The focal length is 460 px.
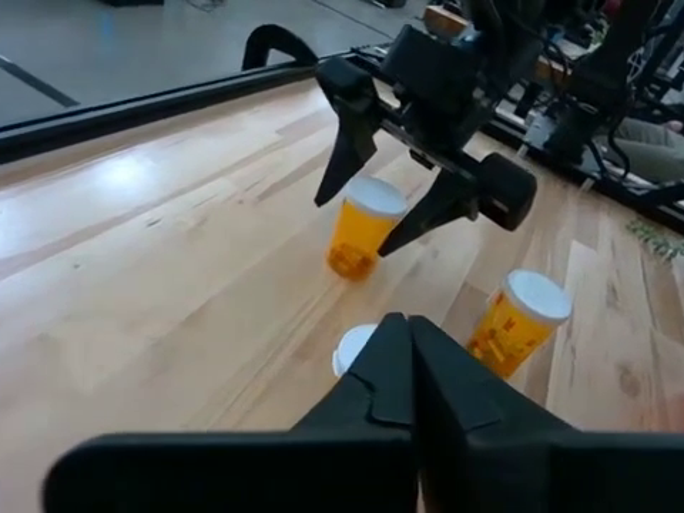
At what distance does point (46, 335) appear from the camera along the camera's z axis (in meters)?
0.251

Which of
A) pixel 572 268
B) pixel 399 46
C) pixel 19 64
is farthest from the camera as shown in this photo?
pixel 19 64

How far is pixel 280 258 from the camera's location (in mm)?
352

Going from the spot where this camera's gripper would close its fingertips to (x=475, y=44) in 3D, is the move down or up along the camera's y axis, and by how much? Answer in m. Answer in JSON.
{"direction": "up", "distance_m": 0.167}

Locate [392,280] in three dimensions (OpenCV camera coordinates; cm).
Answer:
(4.1, 1.9, 37.1)

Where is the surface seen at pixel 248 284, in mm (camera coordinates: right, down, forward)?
(-64, 19, 321)

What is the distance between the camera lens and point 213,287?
0.310m

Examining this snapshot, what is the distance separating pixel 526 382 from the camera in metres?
0.323

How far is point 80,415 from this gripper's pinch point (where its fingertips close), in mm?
189

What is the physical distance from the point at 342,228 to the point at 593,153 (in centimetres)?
52.9

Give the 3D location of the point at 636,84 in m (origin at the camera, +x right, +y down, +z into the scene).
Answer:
(0.437, -0.255, 0.656)

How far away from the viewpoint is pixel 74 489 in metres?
0.037

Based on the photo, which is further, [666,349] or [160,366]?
[666,349]

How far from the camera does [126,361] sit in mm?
251

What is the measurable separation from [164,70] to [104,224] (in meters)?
2.865

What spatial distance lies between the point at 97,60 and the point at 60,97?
52.5cm

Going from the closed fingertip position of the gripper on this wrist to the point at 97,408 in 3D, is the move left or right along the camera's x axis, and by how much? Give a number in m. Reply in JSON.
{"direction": "left", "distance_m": 0.134}

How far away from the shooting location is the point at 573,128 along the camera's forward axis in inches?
26.40

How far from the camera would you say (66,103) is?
7.379 feet

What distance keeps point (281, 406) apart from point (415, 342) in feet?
0.611

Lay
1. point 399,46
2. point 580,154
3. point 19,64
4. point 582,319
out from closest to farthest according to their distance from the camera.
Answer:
point 399,46
point 582,319
point 580,154
point 19,64

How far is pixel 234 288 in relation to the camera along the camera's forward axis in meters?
0.315

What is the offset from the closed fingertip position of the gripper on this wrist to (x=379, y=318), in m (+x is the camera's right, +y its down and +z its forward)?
(0.011, 0.025, 0.224)

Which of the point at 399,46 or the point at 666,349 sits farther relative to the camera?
the point at 666,349

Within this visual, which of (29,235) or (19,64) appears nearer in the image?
(29,235)

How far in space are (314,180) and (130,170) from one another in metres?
0.161

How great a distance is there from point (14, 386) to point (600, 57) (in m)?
0.693
